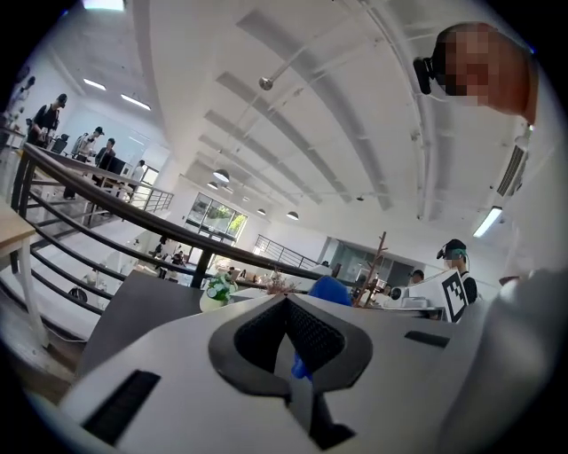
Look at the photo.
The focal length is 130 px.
Roughly how far is the spot at (370, 194) from the spot at (248, 131) in the actual scene? Round it.
Answer: Estimated: 14 ft.
Give me the depth of the spot at (264, 133). Round it.
Answer: 11 ft.
For my depth test, please say which of the spot at (362, 213) and the spot at (248, 131) is the farther object.
Answer: The spot at (362, 213) lies farther out.
Who's closer to the camera, the spot at (331, 141) or the spot at (199, 243)?
Answer: The spot at (199, 243), it seems.
